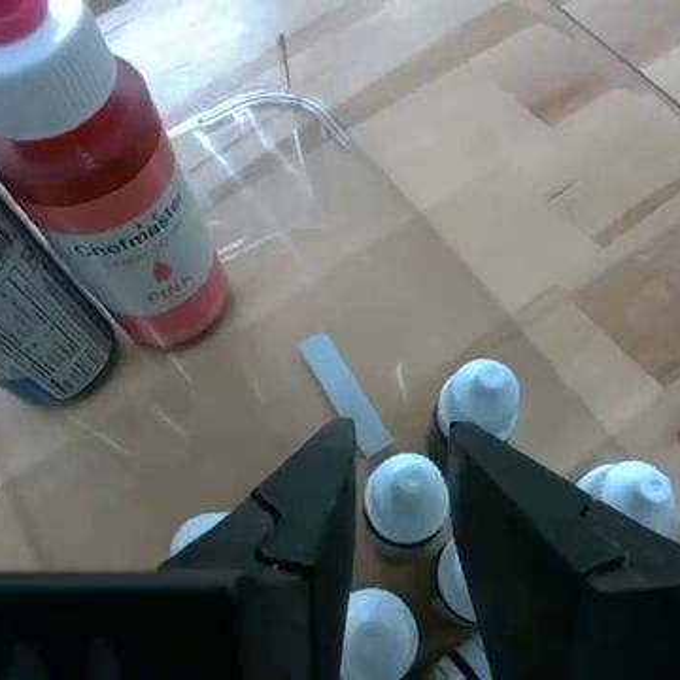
**How far are the tips of the gripper jaws from the tiny white-capped bottle at (454, 605)?
Options: 5.2 cm | 2.6 cm | 0.7 cm | 1.3 cm**
5.2 cm

**How far are the tips of the gripper jaws from the white cap at (382, 626)?
Options: 4.3 cm | 7.7 cm**
4.3 cm

